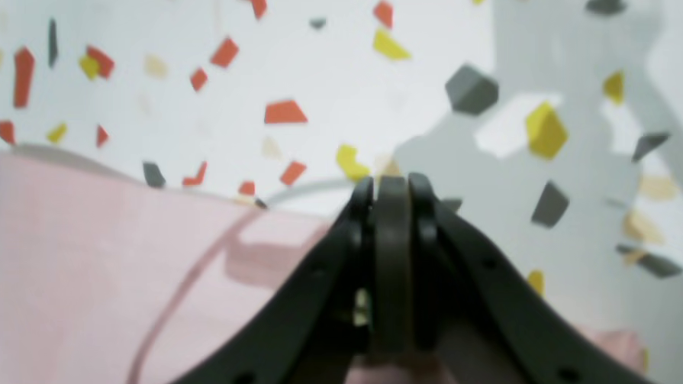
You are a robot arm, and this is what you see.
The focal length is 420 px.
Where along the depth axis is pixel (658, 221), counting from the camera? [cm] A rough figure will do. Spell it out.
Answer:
eleven centimetres
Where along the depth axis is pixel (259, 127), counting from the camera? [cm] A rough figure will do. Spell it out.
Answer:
fifteen centimetres
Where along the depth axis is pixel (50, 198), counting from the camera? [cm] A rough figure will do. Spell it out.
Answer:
eighteen centimetres
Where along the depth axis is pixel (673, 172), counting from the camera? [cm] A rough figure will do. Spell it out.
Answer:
eleven centimetres
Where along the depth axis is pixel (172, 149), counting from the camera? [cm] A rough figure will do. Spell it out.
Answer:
sixteen centimetres
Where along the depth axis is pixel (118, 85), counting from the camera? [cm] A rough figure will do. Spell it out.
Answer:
seventeen centimetres
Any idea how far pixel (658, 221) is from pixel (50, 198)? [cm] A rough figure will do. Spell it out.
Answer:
twenty-two centimetres
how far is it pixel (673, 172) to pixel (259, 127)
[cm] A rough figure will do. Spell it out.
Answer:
thirteen centimetres
